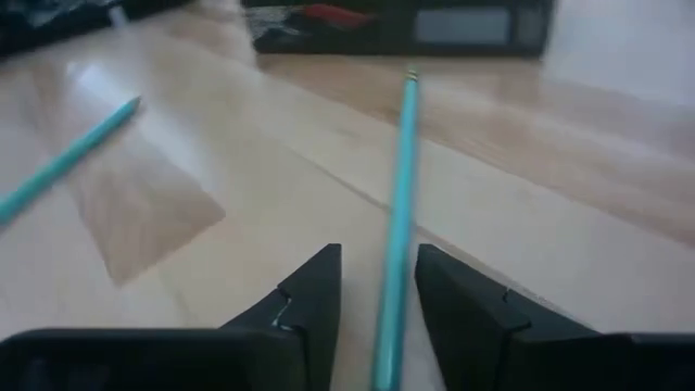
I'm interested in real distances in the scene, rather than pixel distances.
Q1. How far from the spot at <664, 130> is the spot at <434, 339>?
A1. Just about 12.7 cm.

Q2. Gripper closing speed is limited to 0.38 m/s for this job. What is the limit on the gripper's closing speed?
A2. 0.38 m/s

Q3. In three-dimensional space, how far apart are the spot at <505, 335> and the spot at <601, 130>?
A3. I get 12.2 cm.

Q4. The spot at <664, 80> is how far from the teal pen @ <399, 218>?
A4. Around 14.3 cm.

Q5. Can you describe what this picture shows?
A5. Two slim teal pencil-like sticks lie in front of a gripper's open black jaws, with dark objects along the top edge.

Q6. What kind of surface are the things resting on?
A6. A light wood-look surface

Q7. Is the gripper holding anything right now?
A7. No, its jaws are open and it does not appear to be holding anything.

